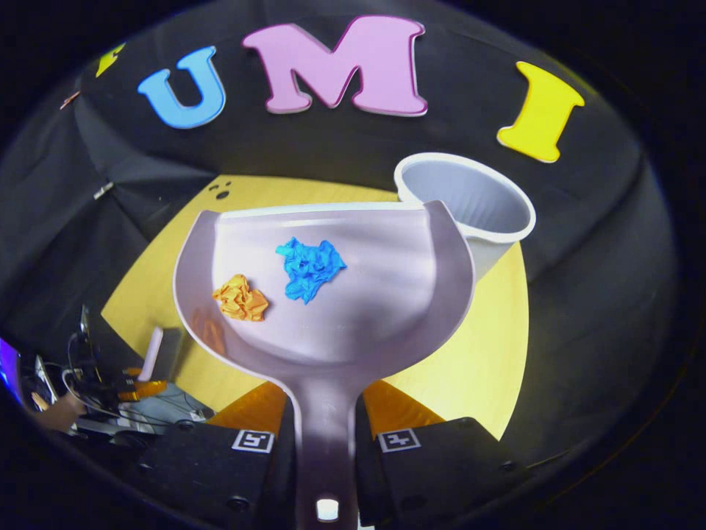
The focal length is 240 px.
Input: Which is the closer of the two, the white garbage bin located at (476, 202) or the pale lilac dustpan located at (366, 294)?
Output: the pale lilac dustpan
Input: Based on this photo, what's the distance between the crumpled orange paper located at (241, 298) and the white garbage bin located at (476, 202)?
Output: 16.3 inches
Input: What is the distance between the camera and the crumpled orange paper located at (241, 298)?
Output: 5.9 inches
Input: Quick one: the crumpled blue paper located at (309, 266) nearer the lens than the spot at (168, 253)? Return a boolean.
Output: true
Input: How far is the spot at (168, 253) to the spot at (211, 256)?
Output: 22.6 inches
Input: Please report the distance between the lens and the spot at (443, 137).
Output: 16.9 inches
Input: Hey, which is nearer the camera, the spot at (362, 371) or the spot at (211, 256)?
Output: the spot at (362, 371)
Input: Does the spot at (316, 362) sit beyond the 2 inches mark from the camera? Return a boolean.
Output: true
